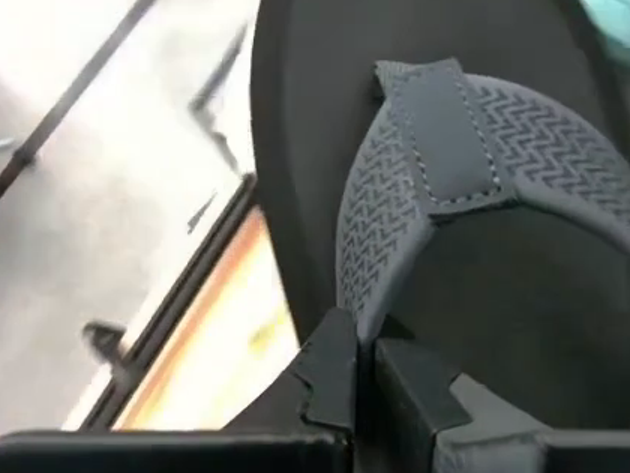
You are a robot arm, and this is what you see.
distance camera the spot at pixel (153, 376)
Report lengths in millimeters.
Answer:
Looks like 450 mm.
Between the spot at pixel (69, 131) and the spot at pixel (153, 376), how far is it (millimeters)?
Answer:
roughly 1523 mm
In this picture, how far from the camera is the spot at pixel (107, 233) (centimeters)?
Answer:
The camera is 153.0 cm from the spot at pixel (107, 233).
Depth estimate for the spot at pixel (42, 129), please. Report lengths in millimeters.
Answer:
1737 mm or so.
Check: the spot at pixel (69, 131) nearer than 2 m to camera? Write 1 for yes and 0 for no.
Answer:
1
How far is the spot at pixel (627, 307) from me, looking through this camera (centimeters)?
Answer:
It's 12.2 cm away.
